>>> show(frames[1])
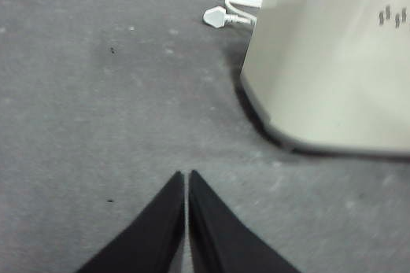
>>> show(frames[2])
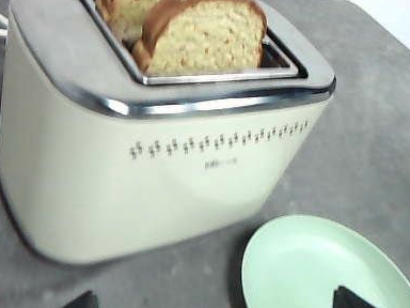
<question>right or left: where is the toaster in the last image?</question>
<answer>left</answer>
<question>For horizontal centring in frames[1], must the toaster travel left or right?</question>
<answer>left</answer>
